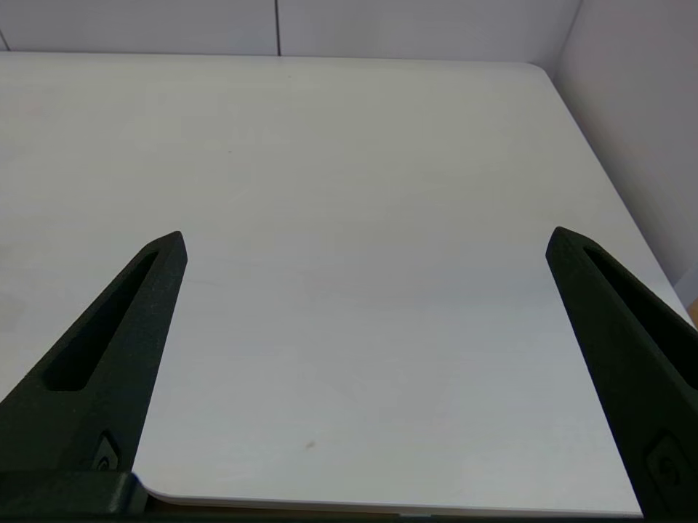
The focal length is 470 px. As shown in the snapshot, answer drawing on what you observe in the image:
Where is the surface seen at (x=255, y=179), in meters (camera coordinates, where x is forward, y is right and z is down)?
(0.510, -0.103, -0.090)

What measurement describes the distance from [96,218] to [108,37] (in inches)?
14.85

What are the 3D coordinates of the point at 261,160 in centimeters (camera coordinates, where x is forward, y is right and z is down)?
(53.4, -10.1, -11.5)

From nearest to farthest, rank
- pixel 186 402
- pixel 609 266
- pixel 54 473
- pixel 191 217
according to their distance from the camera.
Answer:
pixel 54 473 < pixel 609 266 < pixel 186 402 < pixel 191 217

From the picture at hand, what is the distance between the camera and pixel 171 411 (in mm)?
324

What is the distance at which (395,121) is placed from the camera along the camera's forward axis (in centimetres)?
60.2

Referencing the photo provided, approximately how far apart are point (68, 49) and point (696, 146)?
81.0 centimetres

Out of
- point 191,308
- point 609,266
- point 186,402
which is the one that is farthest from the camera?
point 191,308

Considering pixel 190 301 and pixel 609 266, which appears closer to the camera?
pixel 609 266

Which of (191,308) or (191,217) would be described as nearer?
(191,308)

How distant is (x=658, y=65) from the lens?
501mm

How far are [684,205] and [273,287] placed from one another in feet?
1.280

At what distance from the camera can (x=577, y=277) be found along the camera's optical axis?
112 millimetres

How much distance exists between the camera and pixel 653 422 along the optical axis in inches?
3.32

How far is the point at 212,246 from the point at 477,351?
252mm

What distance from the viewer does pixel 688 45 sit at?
46.3cm

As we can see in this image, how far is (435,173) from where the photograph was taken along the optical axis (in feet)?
1.740

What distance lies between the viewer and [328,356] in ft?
1.192

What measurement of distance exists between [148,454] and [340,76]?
22.15 inches

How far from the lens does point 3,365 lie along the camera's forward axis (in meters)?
0.339

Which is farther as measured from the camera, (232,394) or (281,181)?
(281,181)

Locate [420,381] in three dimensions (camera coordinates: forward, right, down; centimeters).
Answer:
(35.2, 5.3, 9.0)

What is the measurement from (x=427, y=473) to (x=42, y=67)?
0.759 m
